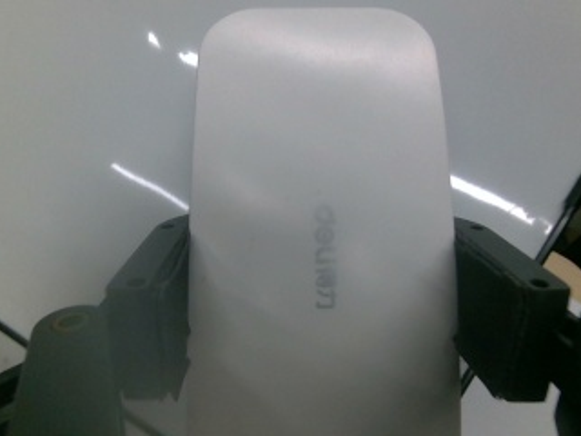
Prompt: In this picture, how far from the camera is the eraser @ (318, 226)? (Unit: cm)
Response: I'd estimate 8.7 centimetres.

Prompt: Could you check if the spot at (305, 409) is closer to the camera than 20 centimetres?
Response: Yes

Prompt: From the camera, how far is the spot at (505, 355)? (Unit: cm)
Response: 7.3 centimetres.

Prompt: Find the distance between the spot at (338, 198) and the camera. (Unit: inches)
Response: Looks like 3.5 inches.

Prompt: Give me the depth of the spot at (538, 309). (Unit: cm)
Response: The spot at (538, 309) sits about 6.8 centimetres away.

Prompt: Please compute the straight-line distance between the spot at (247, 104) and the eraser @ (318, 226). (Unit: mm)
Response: About 33 millimetres, straight-line.

